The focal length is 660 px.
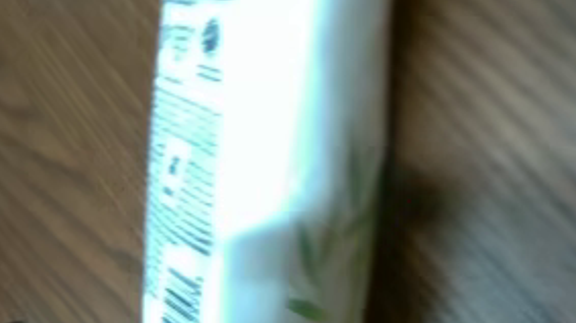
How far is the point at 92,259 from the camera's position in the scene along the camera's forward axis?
235 mm

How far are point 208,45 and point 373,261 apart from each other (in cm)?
6.9

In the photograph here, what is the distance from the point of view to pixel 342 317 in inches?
5.36

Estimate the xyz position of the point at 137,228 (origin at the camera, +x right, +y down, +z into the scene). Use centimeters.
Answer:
(-4.9, 2.2, 21.6)

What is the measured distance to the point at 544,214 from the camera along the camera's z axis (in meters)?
0.135

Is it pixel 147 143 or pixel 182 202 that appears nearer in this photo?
pixel 182 202

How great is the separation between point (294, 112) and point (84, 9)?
0.411 ft

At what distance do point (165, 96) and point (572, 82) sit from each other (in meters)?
0.082

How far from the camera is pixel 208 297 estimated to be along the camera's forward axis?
0.438 feet

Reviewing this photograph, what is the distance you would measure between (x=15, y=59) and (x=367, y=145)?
0.552ft

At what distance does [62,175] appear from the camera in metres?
0.238

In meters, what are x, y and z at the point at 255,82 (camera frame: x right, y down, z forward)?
(-0.006, -0.015, 0.120)

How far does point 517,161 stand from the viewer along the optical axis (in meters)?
0.136

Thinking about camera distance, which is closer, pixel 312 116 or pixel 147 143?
pixel 312 116

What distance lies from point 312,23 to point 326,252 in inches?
1.75

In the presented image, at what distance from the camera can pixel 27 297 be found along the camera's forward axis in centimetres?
26.7

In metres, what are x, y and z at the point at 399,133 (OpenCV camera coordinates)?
(0.026, -0.007, 0.151)

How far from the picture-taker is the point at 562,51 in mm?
127

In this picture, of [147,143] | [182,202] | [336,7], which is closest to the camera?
[336,7]

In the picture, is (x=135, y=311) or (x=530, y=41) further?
(x=135, y=311)

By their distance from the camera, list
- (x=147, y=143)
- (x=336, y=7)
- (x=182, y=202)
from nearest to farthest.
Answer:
(x=336, y=7) → (x=182, y=202) → (x=147, y=143)

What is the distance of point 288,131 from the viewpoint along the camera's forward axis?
120 millimetres

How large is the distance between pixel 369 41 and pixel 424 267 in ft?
0.192
